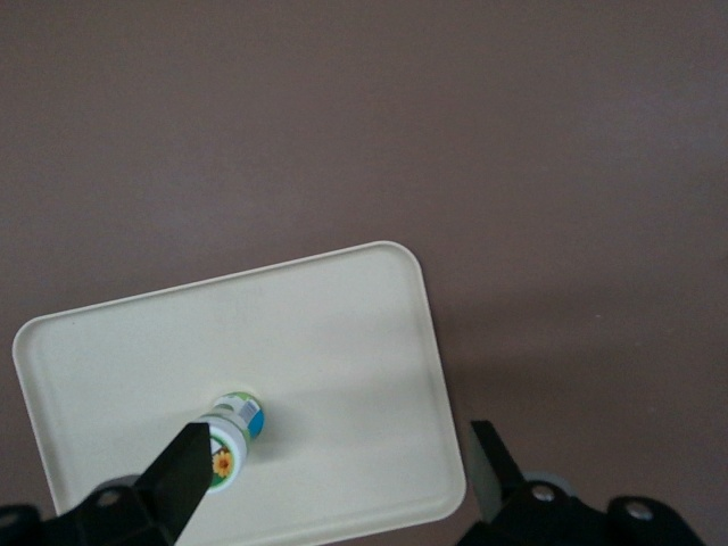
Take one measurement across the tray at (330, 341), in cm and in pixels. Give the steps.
Physical size ≈ 38.3 cm
Edge pixels: (44, 462), (442, 373)
Size in pixels = sqrt((442 - 44)^2 + (462 - 373)^2) = 408 px
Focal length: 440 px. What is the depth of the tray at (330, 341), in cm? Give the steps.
Distance = focal length * physical size / size in pixels = 440 * 38.3 / 408 = 41.3 cm
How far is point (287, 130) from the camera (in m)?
0.395
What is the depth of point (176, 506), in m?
0.113
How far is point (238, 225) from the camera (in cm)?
40.0
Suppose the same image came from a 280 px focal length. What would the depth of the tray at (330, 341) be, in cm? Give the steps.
Distance = focal length * physical size / size in pixels = 280 * 38.3 / 408 = 26.3 cm
